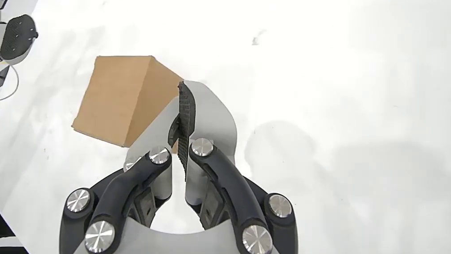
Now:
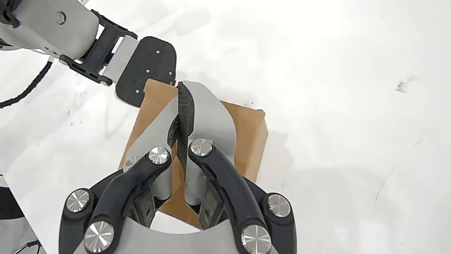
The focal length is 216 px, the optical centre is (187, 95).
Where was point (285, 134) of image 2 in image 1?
hidden
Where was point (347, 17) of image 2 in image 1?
[214, 4]
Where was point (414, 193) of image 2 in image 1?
[277, 114]
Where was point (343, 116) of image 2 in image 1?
[221, 77]
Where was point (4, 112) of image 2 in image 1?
[1, 168]
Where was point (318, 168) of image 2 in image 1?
hidden
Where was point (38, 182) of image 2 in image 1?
[32, 213]
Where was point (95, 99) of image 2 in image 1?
[62, 131]
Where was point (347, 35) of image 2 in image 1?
[215, 18]
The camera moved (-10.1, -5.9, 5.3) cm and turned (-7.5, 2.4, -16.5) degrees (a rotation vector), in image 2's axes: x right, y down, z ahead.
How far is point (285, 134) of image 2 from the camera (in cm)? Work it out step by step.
Same point in image 1: hidden, so can't triangulate
Estimated depth: about 19.6 cm
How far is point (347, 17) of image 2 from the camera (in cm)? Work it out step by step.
Same point in image 1: (214, 4)
Lens distortion: too large to triangulate
Estimated depth: about 20.3 cm
